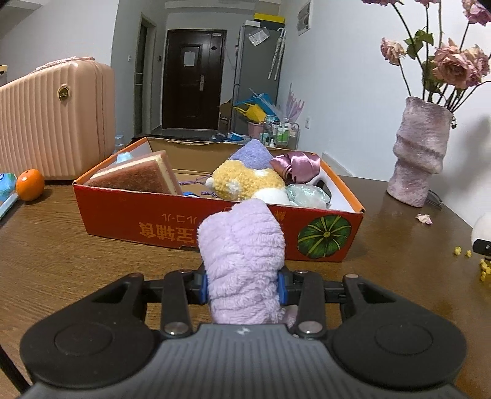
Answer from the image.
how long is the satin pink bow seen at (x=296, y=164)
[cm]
I'd put the satin pink bow seen at (x=296, y=164) at 6.5 cm.
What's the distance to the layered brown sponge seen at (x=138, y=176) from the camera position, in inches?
That's 7.7 in.
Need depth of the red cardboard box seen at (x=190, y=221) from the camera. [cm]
I'd say 21.9 cm.
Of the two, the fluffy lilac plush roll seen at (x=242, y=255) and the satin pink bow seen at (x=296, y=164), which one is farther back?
That's the satin pink bow.
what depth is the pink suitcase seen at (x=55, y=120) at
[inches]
It's about 11.0 in away.
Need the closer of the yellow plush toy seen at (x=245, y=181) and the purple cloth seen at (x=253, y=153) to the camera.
the yellow plush toy
